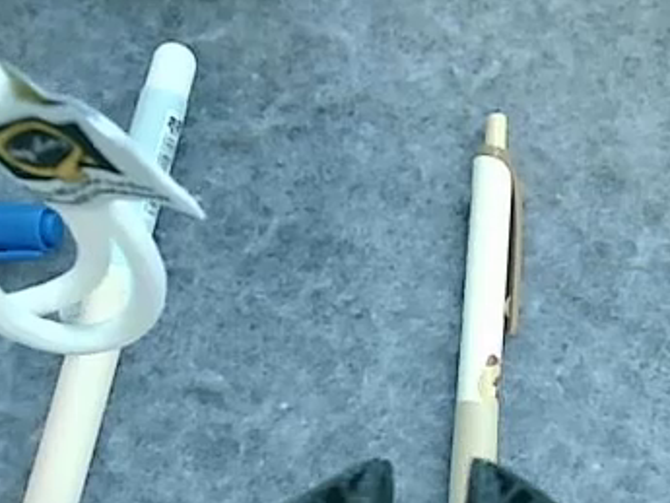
### What's the camera's distance to the cream pen located at (484, 321)? Measure in cm.
21.2

### Is the small tag located at (68, 152) nearer to the camera than the spot at pixel (418, 148), or the other way round?
small tag located at (68, 152)

### What is the distance between the camera and the spot at pixel (255, 490)? Measure in cm.
21.5

